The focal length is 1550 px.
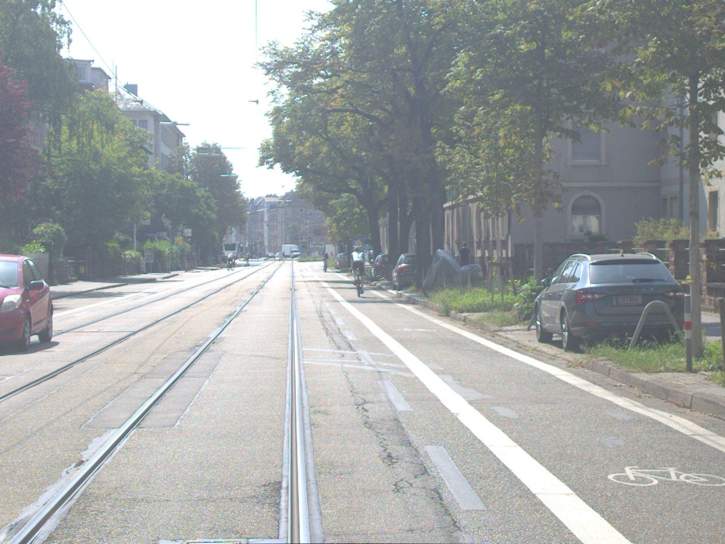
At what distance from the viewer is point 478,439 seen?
12.6 metres

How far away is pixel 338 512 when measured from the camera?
9.02 m

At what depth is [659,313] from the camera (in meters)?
21.0

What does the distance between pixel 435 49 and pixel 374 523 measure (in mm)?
45239

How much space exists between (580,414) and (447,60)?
1500 inches

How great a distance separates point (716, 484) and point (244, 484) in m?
3.13

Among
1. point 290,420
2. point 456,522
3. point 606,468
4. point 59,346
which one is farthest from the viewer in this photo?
point 59,346

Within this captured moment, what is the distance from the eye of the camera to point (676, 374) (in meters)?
18.2

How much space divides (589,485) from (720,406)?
507 centimetres

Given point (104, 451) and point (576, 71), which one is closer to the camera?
point (104, 451)

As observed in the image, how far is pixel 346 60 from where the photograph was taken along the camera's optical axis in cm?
5593

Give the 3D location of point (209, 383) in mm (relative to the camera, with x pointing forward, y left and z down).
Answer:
(18059, 1785, 1292)

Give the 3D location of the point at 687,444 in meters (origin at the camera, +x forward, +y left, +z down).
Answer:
(12.60, -2.63, 1.38)

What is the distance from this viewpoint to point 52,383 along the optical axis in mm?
18144

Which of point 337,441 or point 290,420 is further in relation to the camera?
point 290,420

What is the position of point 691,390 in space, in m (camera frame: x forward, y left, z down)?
(16.26, -3.43, 1.23)

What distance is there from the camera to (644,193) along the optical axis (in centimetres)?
6340

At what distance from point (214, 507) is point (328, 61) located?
47.3 m

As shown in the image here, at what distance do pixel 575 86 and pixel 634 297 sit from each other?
27.8 ft

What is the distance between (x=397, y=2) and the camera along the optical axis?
55.6 meters

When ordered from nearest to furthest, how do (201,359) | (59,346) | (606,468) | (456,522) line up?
(456,522) → (606,468) → (201,359) → (59,346)

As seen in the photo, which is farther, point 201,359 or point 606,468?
point 201,359

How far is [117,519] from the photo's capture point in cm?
878
